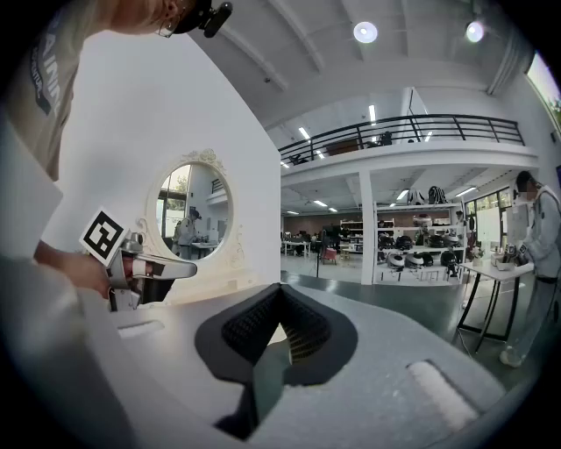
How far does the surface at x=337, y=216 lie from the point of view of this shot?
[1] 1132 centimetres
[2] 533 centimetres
[2] 533 centimetres
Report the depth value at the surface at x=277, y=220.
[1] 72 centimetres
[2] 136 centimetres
[2] 136 centimetres
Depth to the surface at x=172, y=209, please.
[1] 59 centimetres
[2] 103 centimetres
[1] 59 centimetres
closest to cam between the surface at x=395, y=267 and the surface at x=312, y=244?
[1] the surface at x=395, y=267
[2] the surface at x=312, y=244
[1] the surface at x=395, y=267
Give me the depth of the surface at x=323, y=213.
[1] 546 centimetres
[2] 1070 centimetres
[1] 546 centimetres
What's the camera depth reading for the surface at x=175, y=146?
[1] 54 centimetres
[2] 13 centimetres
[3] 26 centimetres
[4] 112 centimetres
[1] 54 centimetres
